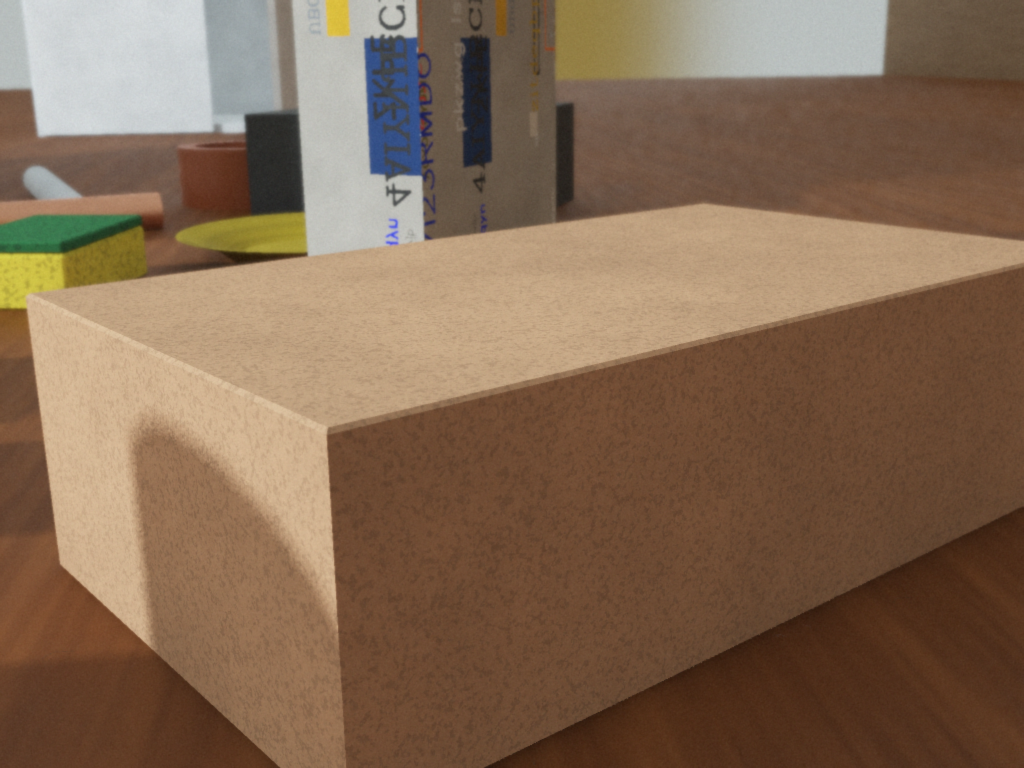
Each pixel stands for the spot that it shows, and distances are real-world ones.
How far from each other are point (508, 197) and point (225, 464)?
380mm

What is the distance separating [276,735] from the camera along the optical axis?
0.203 meters

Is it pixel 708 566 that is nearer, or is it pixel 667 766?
pixel 667 766

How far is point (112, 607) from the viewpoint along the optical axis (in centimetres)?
26.2

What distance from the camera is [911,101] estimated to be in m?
2.622

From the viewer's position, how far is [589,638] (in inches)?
8.46

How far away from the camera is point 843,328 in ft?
0.807

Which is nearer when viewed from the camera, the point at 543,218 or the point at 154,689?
the point at 154,689

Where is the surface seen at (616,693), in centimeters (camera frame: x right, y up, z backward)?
(2.0, -5.9, -22.3)

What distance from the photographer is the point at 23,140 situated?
5.823ft

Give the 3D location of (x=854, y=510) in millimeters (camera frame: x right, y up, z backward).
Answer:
(77, -28, -263)

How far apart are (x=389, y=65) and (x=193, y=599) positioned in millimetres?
307

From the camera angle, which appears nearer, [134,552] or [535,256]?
[134,552]

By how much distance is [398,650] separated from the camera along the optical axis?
18.6cm

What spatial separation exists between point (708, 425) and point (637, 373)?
24 mm

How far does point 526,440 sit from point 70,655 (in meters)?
0.118

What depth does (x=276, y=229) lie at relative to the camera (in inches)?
30.30

